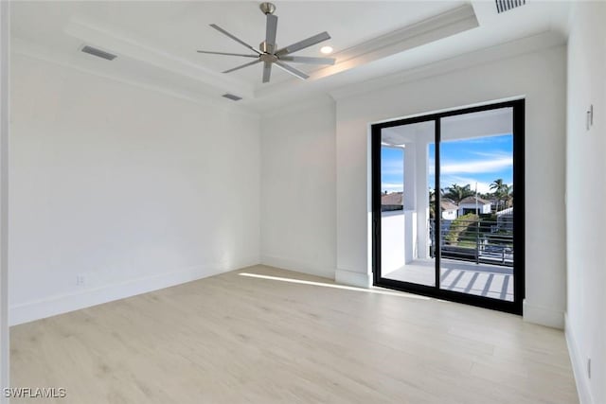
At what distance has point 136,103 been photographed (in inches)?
158

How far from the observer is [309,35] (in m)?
3.29

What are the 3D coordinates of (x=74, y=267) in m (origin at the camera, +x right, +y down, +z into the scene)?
(-2.61, 0.75, 3.46)

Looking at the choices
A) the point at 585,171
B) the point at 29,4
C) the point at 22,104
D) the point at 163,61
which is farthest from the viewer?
the point at 163,61

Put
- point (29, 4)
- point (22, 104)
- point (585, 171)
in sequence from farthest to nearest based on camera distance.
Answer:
point (22, 104), point (29, 4), point (585, 171)

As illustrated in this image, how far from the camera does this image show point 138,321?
10.3ft

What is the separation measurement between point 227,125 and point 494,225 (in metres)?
4.46

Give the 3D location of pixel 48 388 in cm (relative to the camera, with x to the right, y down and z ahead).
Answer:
(-173, 127, 206)

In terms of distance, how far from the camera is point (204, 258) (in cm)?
484

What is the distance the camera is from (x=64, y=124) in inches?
134

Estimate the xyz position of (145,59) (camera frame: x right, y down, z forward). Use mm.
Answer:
(-1827, -1657, 3514)

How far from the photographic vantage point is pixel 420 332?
286cm

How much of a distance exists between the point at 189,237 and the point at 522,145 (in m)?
4.44

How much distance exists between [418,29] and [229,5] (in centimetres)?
188

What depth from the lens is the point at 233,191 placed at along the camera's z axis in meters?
5.30

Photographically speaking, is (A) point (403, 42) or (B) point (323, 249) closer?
(A) point (403, 42)

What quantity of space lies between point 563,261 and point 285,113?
429cm

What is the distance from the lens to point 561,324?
2891 mm

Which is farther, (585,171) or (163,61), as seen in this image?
(163,61)

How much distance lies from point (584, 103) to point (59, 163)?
4773 millimetres

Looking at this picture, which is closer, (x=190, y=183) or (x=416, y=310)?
(x=416, y=310)

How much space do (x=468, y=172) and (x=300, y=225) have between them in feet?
9.02

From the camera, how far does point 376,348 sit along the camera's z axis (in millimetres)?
2572
